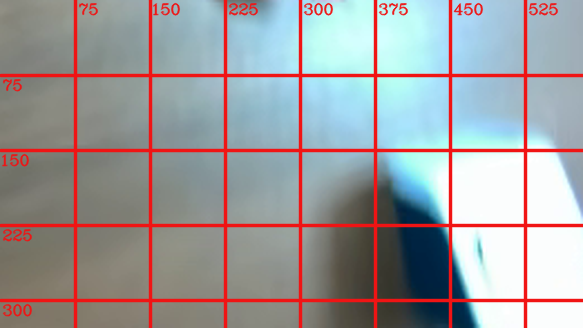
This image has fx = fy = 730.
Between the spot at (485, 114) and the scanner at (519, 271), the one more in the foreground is the scanner at (519, 271).
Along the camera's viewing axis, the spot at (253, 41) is 379 millimeters out.
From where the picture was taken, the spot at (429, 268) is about 402 millimeters away.
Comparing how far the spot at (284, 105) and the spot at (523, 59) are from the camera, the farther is the spot at (523, 59).
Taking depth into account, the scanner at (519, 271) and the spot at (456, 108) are 110 millimeters apart.
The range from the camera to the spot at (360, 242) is 423 millimeters.
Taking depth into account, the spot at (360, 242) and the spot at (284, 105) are 93 millimeters apart.
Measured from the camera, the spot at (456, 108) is 449 millimeters away.
